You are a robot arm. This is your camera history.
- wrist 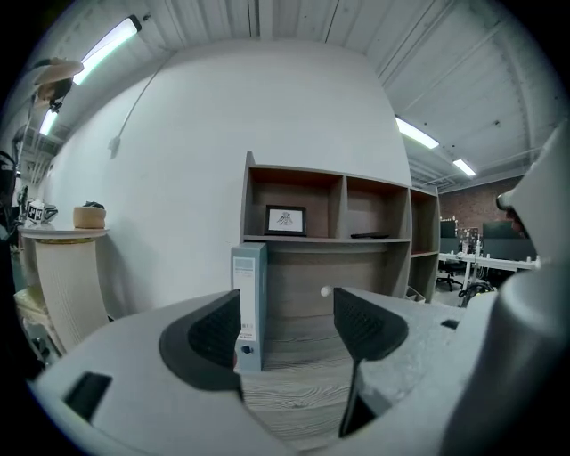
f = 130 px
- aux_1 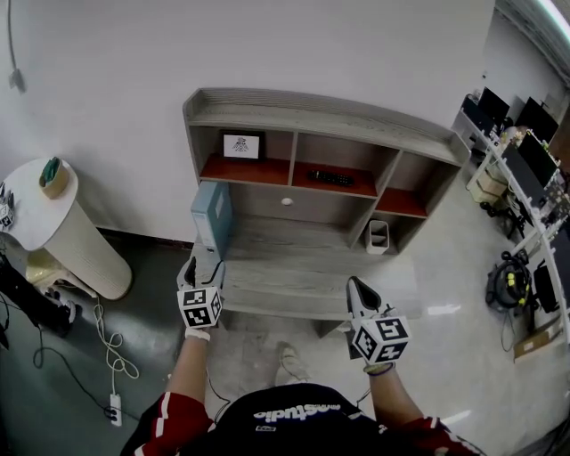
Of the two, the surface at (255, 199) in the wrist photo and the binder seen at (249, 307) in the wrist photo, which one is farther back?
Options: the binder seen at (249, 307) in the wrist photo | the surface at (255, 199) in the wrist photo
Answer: the surface at (255, 199) in the wrist photo
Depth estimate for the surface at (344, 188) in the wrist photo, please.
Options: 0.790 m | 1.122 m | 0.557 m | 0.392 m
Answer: 0.392 m
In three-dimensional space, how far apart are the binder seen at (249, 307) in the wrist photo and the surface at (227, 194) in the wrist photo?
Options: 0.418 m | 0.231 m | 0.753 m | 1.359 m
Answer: 0.418 m
